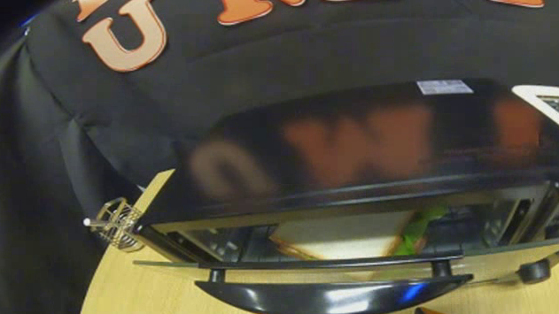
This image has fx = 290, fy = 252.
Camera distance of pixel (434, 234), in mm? Pixel (434, 234) appears at a camera distance of 259 millimeters.
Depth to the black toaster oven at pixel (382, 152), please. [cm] The black toaster oven at pixel (382, 152) lies at roughly 19 centimeters from the camera.
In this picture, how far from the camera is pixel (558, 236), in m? The range from the camera to pixel (558, 236) is 0.12 meters.
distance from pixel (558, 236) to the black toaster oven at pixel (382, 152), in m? As the crow flies, pixel (558, 236) to the black toaster oven at pixel (382, 152) is 0.14 meters.
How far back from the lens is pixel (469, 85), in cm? The camera is separated from pixel (469, 85) by 26 centimeters.
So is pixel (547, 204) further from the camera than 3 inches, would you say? yep
